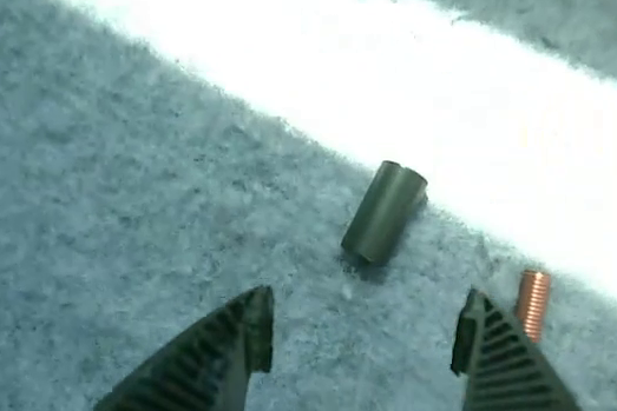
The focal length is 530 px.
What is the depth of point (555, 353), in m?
0.183
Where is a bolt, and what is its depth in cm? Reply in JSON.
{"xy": [531, 305], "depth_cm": 17.8}
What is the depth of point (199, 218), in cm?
19.8
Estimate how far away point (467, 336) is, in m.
0.113
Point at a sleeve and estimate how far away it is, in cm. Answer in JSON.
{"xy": [386, 214], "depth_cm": 17.7}
